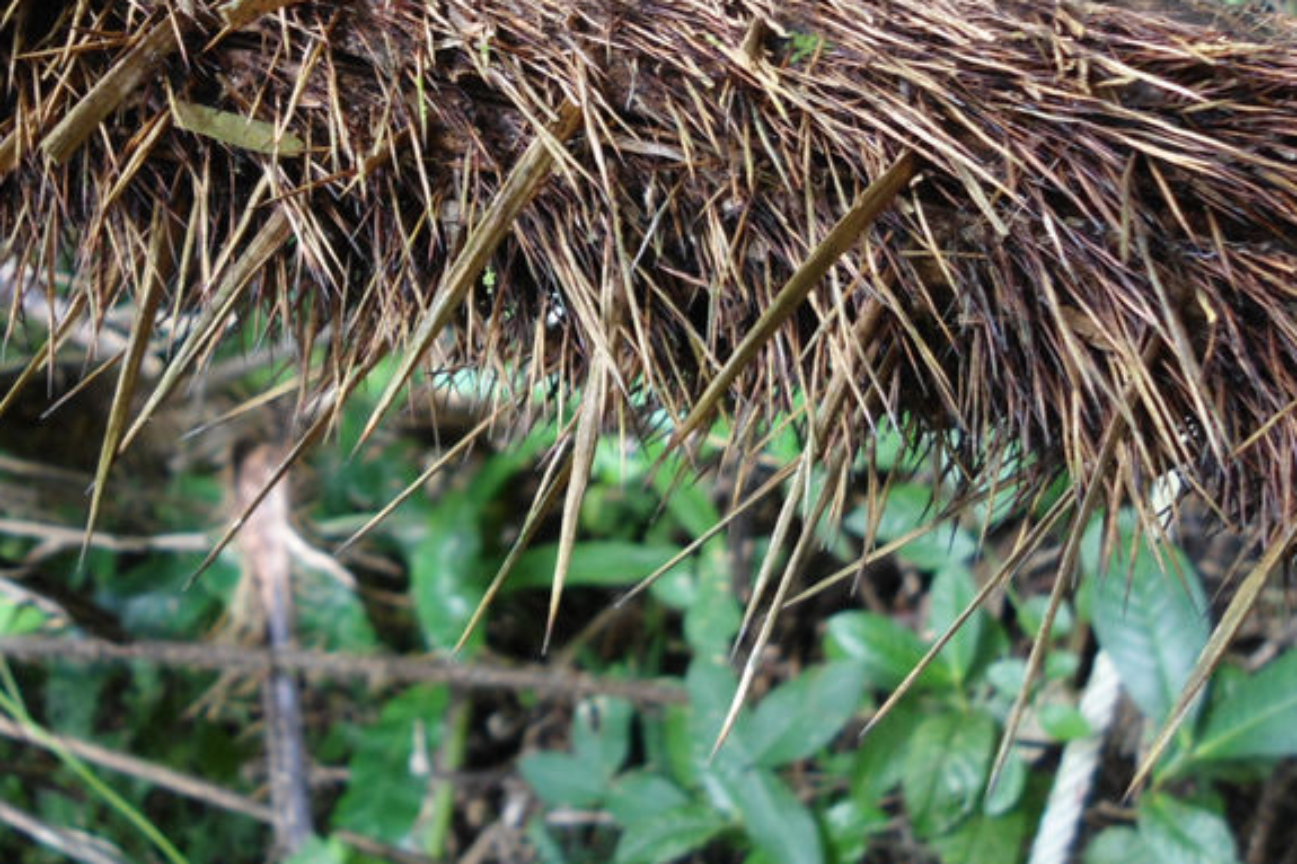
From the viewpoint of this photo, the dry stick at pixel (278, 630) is 1064 millimeters away.
